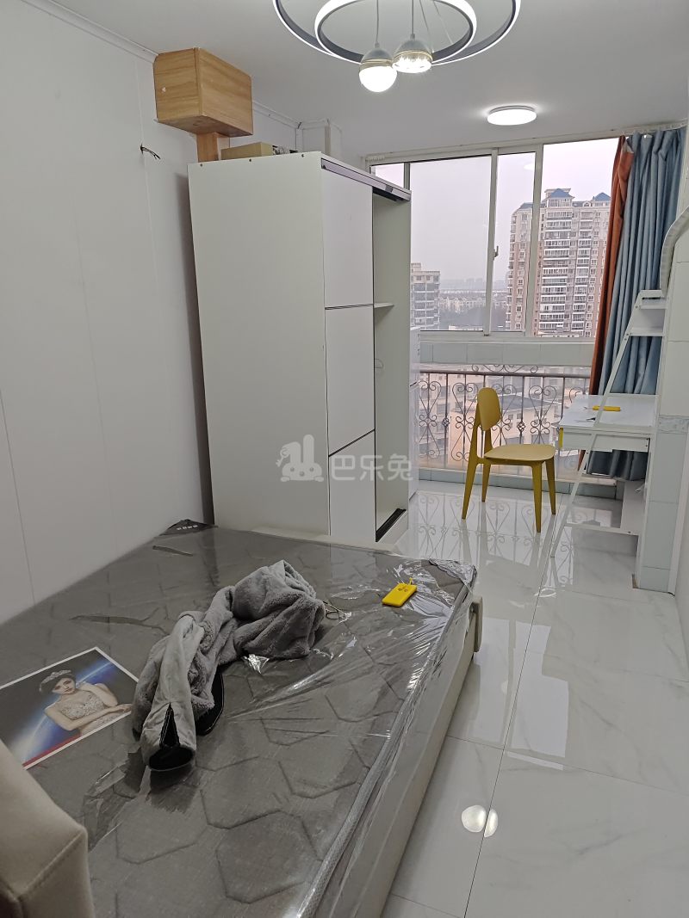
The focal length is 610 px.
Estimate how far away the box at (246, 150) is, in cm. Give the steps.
Edges: (220, 155), (277, 148)
True size ≈ 24.6 cm
Apparent size = √((277 - 220)² + (155 - 148)²) = 57 px
Depth = focal length × true size / apparent size = 610 × 24.6 / 57 = 263.3 cm
